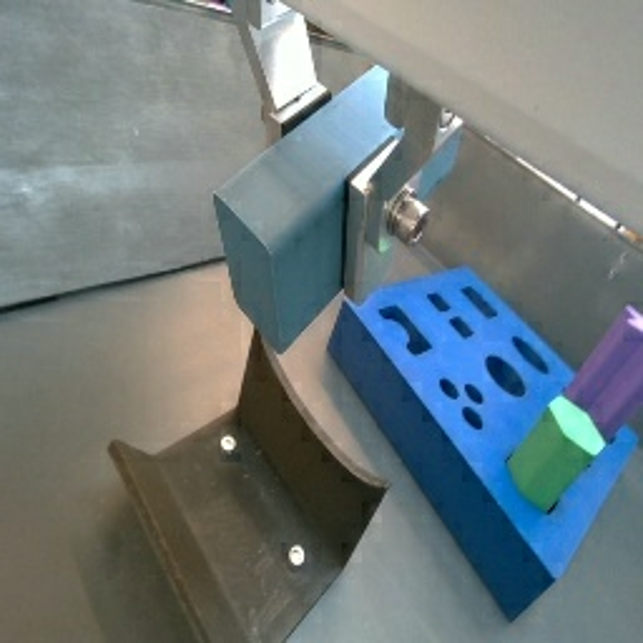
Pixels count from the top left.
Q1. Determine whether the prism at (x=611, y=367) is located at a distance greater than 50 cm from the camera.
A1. no

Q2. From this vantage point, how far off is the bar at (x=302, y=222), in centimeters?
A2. Close to 12.1 cm.

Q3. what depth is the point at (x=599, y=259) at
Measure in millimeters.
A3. Maybe 498 mm.

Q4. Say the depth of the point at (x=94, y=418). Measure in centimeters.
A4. The point at (x=94, y=418) sits about 27.1 cm away.

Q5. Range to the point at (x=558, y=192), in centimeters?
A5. It's 52.2 cm away.

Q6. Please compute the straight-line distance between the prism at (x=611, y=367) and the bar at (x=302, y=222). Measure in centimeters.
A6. About 29.7 cm apart.

